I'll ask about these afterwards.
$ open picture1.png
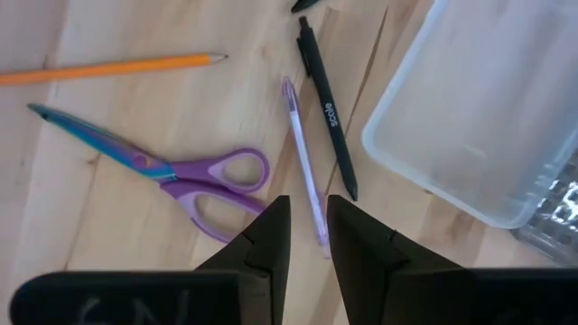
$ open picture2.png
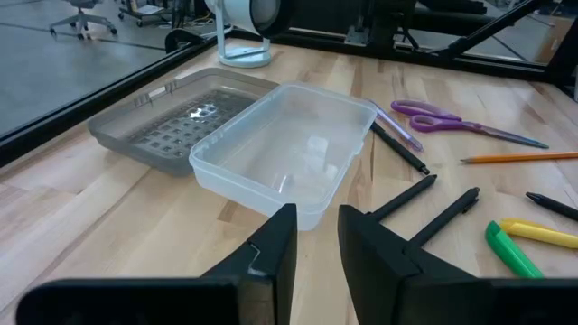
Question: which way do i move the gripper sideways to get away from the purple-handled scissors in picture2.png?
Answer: left

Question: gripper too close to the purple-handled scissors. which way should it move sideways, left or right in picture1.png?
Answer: right

